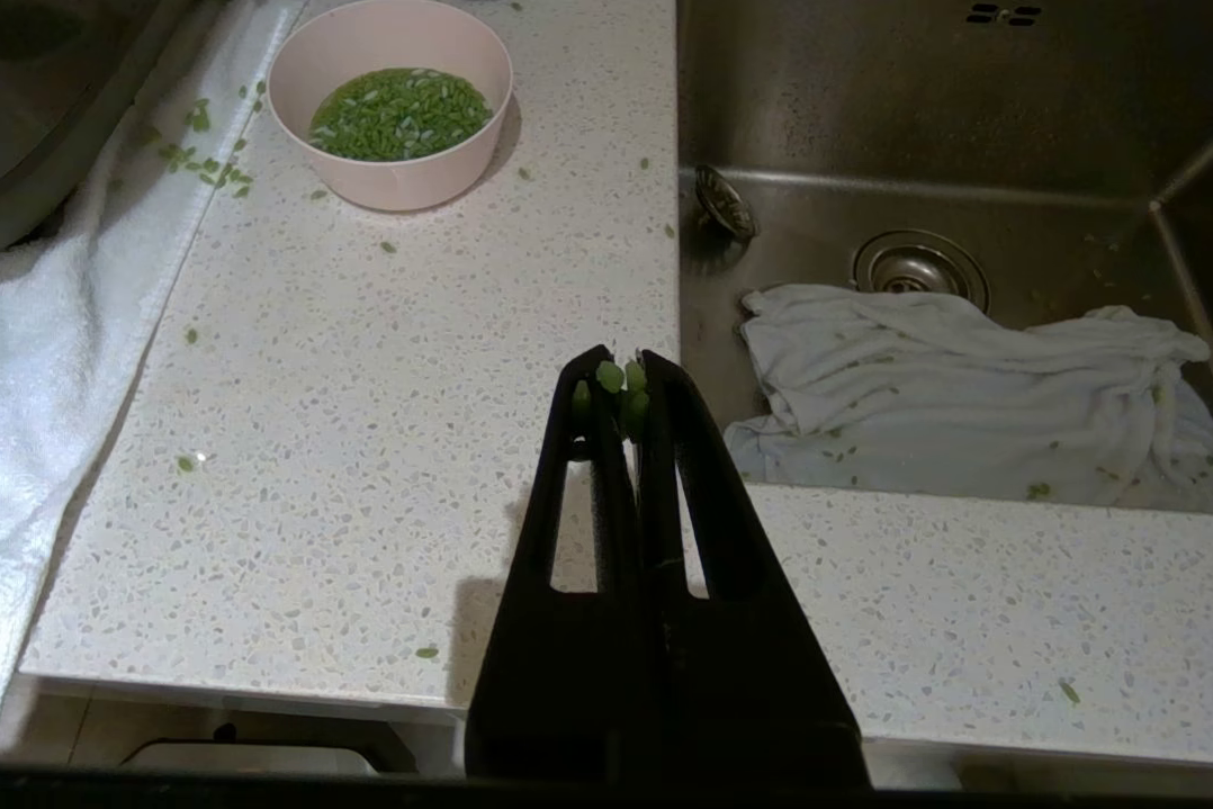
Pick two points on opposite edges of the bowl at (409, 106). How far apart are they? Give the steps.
True size ≈ 12.2 cm
Endpoints: (274, 64), (497, 134)
Size in pixels = √((497 - 274)² + (134 - 64)²) = 234 px
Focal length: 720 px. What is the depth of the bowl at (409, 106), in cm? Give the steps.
Distance = focal length · true size / size in pixels = 720 · 12.2 / 234 = 37.5 cm
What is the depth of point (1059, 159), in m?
0.640
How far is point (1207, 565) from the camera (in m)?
0.303
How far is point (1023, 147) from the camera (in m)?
0.631
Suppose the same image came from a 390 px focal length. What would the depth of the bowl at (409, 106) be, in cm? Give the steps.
Distance = focal length · true size / size in pixels = 390 · 12.2 / 234 = 20.3 cm
